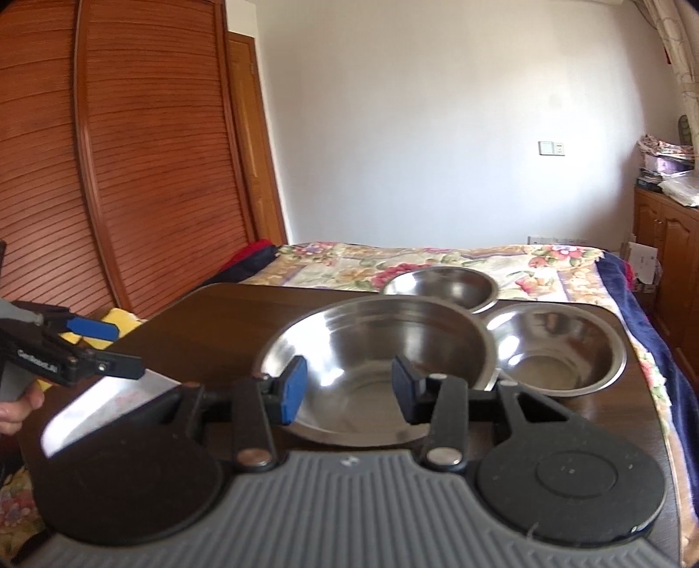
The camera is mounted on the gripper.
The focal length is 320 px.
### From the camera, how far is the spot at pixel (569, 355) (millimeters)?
237 millimeters

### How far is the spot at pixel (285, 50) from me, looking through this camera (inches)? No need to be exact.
73 inches

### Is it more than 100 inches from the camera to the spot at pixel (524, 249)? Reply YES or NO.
NO

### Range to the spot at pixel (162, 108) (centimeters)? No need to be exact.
89 centimeters

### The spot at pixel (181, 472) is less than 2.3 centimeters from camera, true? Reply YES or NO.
NO

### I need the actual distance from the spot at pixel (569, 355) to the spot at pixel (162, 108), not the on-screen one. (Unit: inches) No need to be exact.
51 inches

